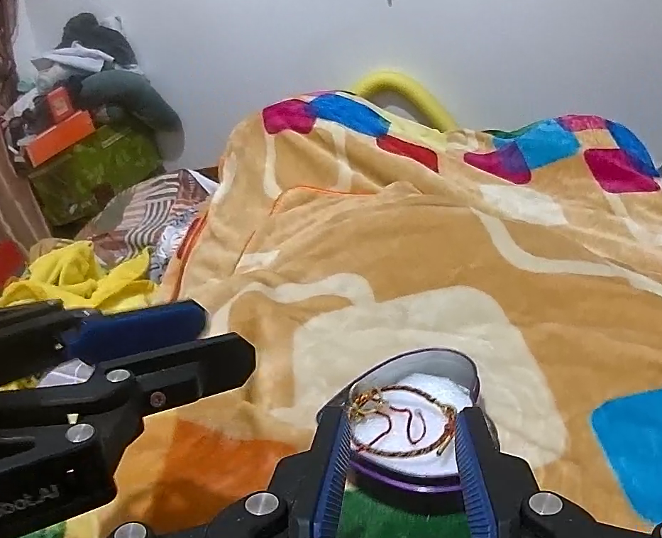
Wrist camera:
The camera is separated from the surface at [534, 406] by 23.9 cm.
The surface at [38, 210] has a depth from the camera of 161.5 cm.
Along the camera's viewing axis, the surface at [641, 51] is 103.3 cm out.
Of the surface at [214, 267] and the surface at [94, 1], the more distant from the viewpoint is the surface at [94, 1].
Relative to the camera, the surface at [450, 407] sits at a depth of 23.1 cm.
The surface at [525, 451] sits 21.4 cm from the camera.
